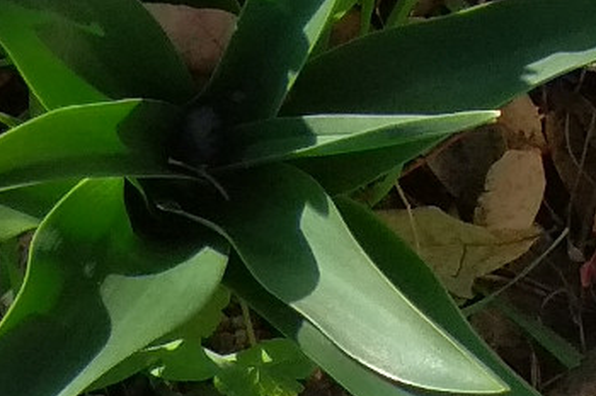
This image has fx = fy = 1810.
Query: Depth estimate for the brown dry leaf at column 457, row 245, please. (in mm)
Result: Roughly 626 mm.
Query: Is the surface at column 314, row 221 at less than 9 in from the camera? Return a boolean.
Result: False
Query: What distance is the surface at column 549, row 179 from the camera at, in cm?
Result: Looks like 65.3 cm.
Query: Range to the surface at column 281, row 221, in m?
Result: About 0.490 m from the camera.
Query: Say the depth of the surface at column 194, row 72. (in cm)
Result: Somewhere near 53.2 cm.
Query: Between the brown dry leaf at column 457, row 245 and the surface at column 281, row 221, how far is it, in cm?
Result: About 15.0 cm.
